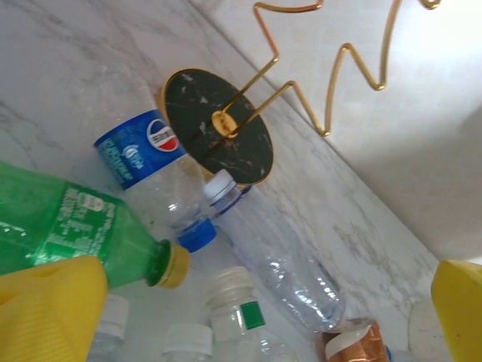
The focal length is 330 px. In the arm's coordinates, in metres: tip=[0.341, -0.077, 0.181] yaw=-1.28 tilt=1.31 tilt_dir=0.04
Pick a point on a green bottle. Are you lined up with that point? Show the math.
Green bottle: at (67, 226)
Spot straight below the gripper: (94, 344)
Error right in the picture ≈ -0.038 m
Error up in the picture ≈ 0.047 m
Picture right, in the arm's axes = (cos(yaw), sin(yaw)) = (cos(-1.28), sin(-1.28)) = (0.287, -0.958)
Picture up, in the arm's axes = (-sin(yaw), cos(yaw)) = (0.958, 0.287)
Move = error right × picture right + error up × picture up = -0.038 × (0.287, -0.958) + 0.047 × (0.958, 0.287) = (0.034, 0.050) m
New position = tip + move = (0.341, -0.077) + (0.034, 0.050) = (0.375, -0.027) m
Length of the move = √(0.034² + 0.050²) = 0.060 m
Lined up (within 0.02 m)? 0.060 ≥ 0.02, so no
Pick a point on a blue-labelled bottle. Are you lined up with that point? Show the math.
Blue-labelled bottle: at (142, 146)
Spot straight below the gripper: (94, 344)
Error right in the picture ≈ -0.015 m, after correcting for the viewing angle (in raw pixels, the point is right of the landing spot)
Error up in the picture ≈ 0.125 m
Picture right, in the arm's axes = (cos(yaw), sin(yaw)) = (cos(-1.28), sin(-1.28)) = (0.287, -0.958)
Picture up, in the arm's axes = (-sin(yaw), cos(yaw)) = (0.958, 0.287)
Move = error right × picture right + error up × picture up = -0.015 × (0.287, -0.958) + 0.125 × (0.958, 0.287) = (0.115, 0.050) m
New position = tip + move = (0.341, -0.077) + (0.115, 0.050) = (0.456, -0.027) m
Length of the move = √(0.115² + 0.050²) = 0.125 m
Lined up (within 0.02 m)? 0.125 ≥ 0.02, so no
